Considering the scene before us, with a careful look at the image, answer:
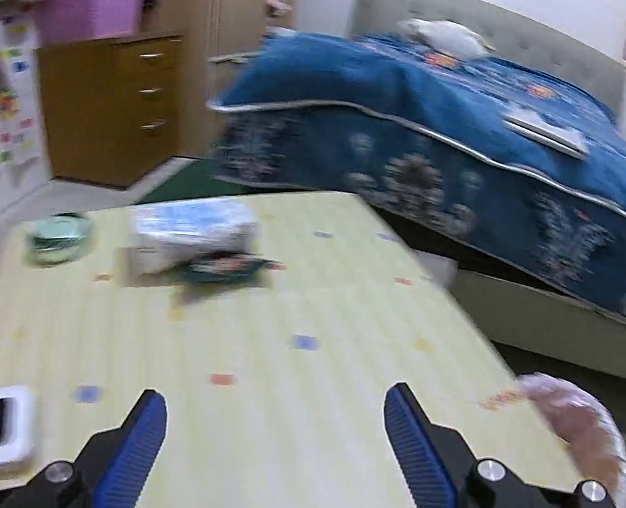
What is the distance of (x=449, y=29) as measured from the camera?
5.723 feet

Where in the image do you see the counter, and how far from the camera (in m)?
(276, 329), 0.294 m

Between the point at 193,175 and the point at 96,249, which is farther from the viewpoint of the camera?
the point at 193,175

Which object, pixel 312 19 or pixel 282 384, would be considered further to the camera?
pixel 312 19

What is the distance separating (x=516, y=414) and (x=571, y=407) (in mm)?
358

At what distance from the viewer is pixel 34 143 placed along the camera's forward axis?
1.24m

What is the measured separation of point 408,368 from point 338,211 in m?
0.24

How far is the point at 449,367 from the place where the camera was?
28.6 cm

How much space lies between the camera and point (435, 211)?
62.0 cm

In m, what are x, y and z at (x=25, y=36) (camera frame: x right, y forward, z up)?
(-1.051, 0.996, 0.891)

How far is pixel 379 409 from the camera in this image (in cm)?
24.5

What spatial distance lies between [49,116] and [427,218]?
1.46 meters

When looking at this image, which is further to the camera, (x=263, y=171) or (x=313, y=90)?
(x=263, y=171)

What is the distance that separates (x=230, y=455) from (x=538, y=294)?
68.4cm

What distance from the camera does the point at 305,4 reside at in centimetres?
223.0

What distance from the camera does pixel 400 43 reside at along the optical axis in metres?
1.92

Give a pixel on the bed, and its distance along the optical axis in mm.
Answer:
(495,154), 525 mm

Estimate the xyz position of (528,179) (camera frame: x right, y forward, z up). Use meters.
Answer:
(0.341, 0.535, 0.125)

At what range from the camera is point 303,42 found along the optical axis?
533mm
